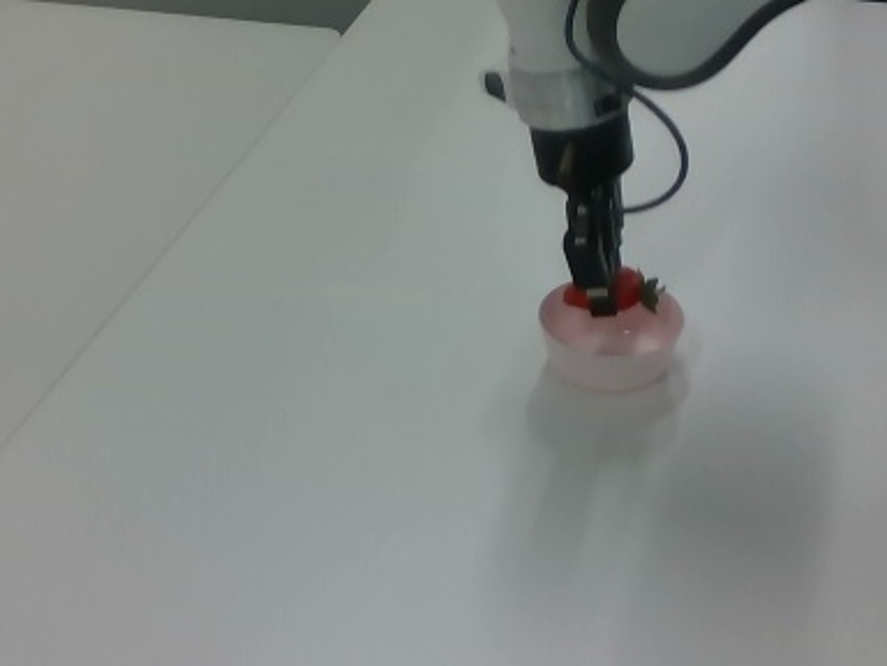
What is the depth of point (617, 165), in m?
1.059
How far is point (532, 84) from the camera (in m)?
1.025
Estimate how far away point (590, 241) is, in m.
1.059
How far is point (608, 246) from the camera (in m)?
1.100
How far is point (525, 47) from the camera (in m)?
1.015
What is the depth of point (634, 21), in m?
0.884
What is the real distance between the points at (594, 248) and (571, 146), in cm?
7.8
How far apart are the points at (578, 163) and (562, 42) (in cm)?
9.8
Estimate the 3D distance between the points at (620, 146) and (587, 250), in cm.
8.1
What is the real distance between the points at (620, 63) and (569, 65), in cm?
9.7
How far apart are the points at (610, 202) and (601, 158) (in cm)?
4.9
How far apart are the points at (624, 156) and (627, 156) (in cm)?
0.3
